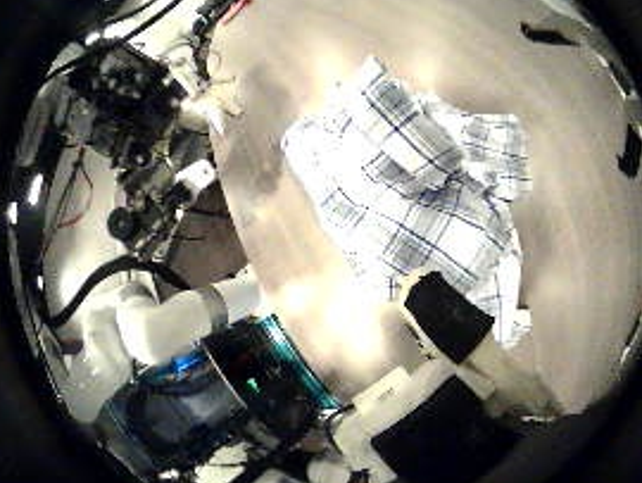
How far into the scene is point (274, 70), counting from the camera? [metres] Use a full sentence.
From where the picture was taken, point (274, 70) is about 0.262 meters away.

Range to point (250, 217)? [metres] Use a full sentence.
Seen from the camera, point (250, 217) lies at a depth of 0.312 meters.

How far from the camera would you say point (429, 248) is? [metres] Use a full sentence.
The camera is separated from point (429, 248) by 0.125 meters.

What is the true 3D distance from point (429, 248) to point (260, 132)? [metres] Use a full sentence.
The distance separating point (429, 248) and point (260, 132) is roughly 0.328 meters.

Which is farther from the spot the photo was taken from, point (279, 177) or point (189, 151)? Use a full sentence.
Of the two, point (279, 177) and point (189, 151), the farther is point (189, 151).

Say the depth of point (296, 289). [metres] Use a full sentence.
Point (296, 289) appears at a camera distance of 0.280 meters.

Estimate how far point (274, 70) lies from point (189, 151) in the physical scene. [metres] Use a full sentence.
Taking depth into account, point (189, 151) and point (274, 70) are 1.284 meters apart.

Point (260, 132) — depth? [metres] Use a full sentence.
The camera sees point (260, 132) at a depth of 0.286 meters.

